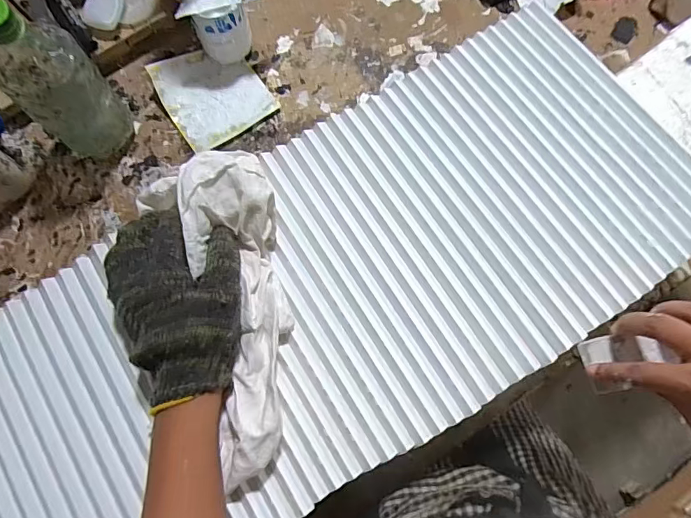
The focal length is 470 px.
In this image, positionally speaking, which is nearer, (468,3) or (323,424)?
(323,424)

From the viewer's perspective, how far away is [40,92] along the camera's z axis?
1.334ft

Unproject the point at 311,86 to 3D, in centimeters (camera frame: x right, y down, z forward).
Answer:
(-4.1, -20.9, 57.3)

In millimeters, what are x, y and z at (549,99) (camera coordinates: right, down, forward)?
(198, -155, 456)

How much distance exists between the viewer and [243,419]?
13.99 inches

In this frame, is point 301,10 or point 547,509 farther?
point 301,10

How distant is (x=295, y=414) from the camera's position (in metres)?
0.383

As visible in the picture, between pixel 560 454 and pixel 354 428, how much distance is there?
0.272 m

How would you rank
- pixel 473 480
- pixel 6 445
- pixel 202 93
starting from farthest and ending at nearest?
pixel 202 93 → pixel 473 480 → pixel 6 445

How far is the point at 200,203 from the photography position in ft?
1.165

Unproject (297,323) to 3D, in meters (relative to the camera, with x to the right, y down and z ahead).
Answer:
(-0.041, 0.055, 0.402)

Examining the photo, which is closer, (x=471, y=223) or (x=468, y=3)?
(x=471, y=223)

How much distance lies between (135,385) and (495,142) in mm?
384

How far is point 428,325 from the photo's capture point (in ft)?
1.324

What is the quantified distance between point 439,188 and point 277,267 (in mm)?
165

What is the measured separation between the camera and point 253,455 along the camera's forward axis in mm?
348

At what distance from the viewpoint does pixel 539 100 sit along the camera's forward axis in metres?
0.456

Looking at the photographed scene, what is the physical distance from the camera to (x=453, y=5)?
23.59 inches

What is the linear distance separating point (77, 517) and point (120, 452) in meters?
0.053

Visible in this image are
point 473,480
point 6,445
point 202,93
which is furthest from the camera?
point 202,93

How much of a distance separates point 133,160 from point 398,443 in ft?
1.357

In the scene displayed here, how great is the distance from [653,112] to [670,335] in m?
0.251

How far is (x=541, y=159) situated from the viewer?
43.9 centimetres
